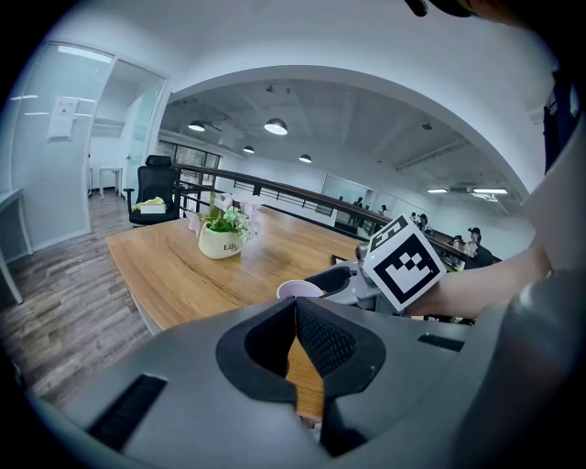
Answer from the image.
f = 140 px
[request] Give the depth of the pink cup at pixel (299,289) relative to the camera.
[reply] Approx. 23.9 centimeters
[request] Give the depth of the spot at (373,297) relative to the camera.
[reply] Approx. 13.1 centimeters
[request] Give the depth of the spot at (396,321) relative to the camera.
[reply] Approx. 5.6 centimeters
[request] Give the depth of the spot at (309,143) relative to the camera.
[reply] Approx. 516.0 centimeters
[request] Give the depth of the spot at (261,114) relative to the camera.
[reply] Approx. 377.1 centimeters
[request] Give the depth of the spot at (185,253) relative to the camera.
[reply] Approx. 32.2 centimeters
